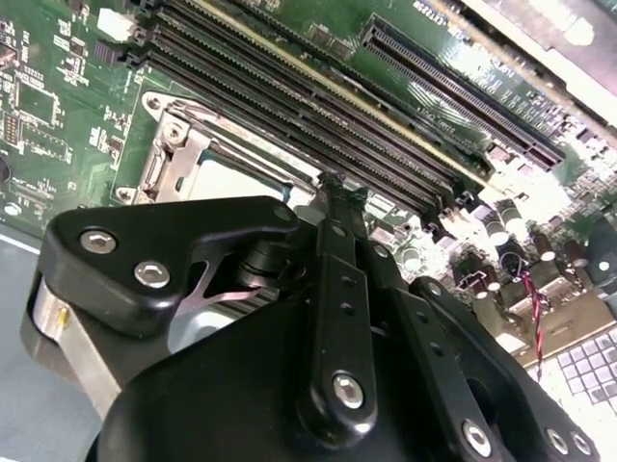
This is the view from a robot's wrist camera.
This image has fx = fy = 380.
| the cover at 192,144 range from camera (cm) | 15.8 |
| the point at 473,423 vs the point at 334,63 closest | point at 473,423 |
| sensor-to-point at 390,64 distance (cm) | 12.7 |
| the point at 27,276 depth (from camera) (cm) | 20.3 |
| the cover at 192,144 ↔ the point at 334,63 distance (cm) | 6.6 |
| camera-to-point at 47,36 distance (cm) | 14.3 |
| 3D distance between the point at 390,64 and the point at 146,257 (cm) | 10.0 |
